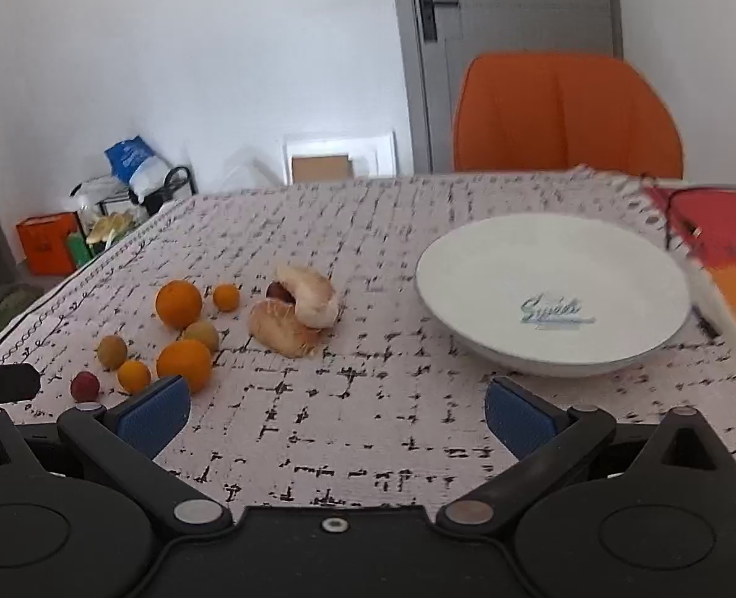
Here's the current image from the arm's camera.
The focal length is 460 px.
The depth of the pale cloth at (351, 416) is 27.4 centimetres.
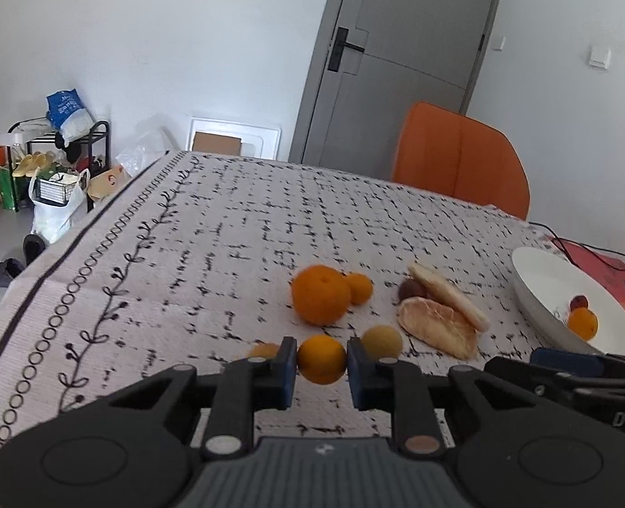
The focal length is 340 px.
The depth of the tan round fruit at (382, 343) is 21.1 centimetres.
